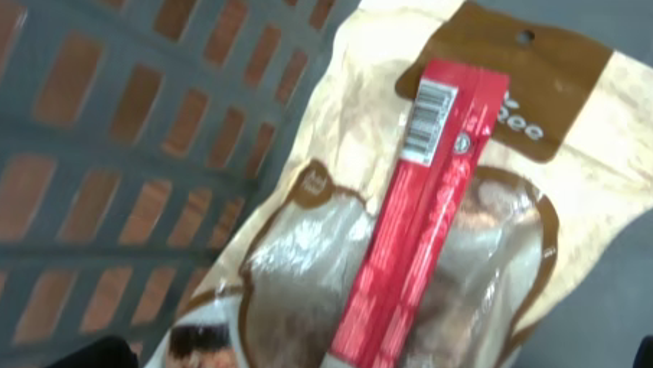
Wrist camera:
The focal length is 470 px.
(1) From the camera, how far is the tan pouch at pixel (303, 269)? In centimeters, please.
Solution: 20.9 cm
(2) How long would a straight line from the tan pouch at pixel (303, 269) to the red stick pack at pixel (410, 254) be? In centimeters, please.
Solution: 5.3 cm
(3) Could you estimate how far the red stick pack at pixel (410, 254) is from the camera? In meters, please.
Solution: 0.178 m
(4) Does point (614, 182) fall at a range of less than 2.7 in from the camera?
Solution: no
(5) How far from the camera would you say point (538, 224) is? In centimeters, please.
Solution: 17.3 cm
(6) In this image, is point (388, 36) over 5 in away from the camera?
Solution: yes
